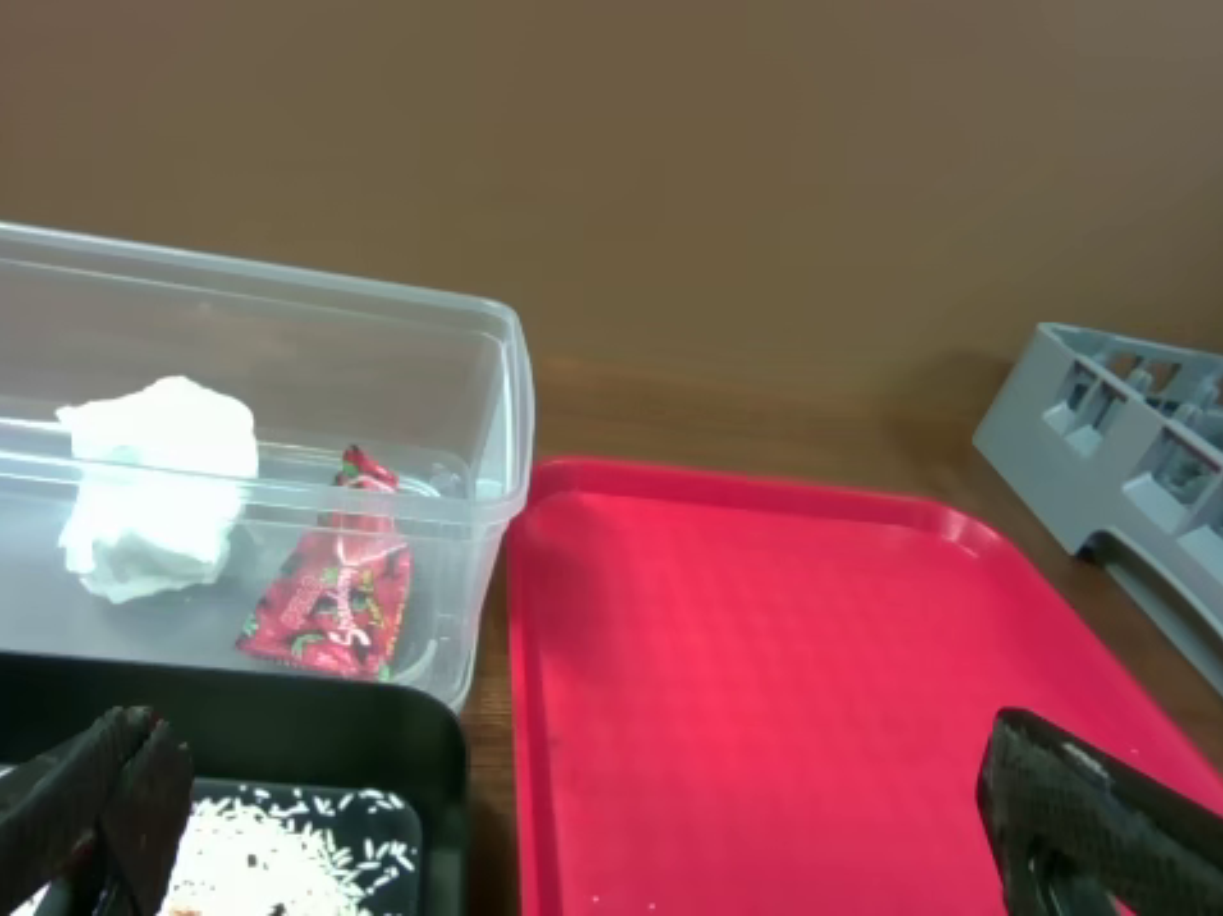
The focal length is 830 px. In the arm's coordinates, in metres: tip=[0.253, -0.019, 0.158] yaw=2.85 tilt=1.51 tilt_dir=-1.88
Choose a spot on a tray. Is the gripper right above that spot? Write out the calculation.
Tray: at (779, 635)
Where the gripper would land: below the picture
Gap right in the picture ≈ 0.129 m
Gap up in the picture ≈ 0.234 m
Picture right, in the arm's axes = (cos(yaw), sin(yaw)) = (cos(2.85), sin(2.85)) = (-0.958, 0.287)
Picture up, in the arm's axes = (-sin(yaw), cos(yaw)) = (-0.287, -0.958)
Move = gap right * picture right + gap up * picture up = 0.129 * (-0.958, 0.287) + 0.234 * (-0.287, -0.958) = (-0.191, -0.187) m
Target = tip + move = (0.253, -0.019) + (-0.191, -0.187) = (0.062, -0.206) m
Length of the move = sqrt((-0.191)^2 + (-0.187)^2) = 0.267 m
Lined up (within 0.02 m)? 0.267 >= 0.02, so no
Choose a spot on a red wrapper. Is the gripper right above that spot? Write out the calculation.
Red wrapper: at (323, 625)
Where the gripper would land: below the picture
Gap right in the picture ≈ -0.070 m
Gap up in the picture ≈ 0.180 m
Picture right, in the arm's axes = (cos(yaw), sin(yaw)) = (cos(2.85), sin(2.85)) = (-0.958, 0.287)
Picture up, in the arm's axes = (-sin(yaw), cos(yaw)) = (-0.287, -0.958)
Move = gap right * picture right + gap up * picture up = -0.070 * (-0.958, 0.287) + 0.180 * (-0.287, -0.958) = (0.015, -0.193) m
Target = tip + move = (0.253, -0.019) + (0.015, -0.193) = (0.268, -0.212) m
Length of the move = sqrt(0.015^2 + (-0.193)^2) = 0.194 m
Lined up (within 0.02 m)? 0.194 >= 0.02, so no
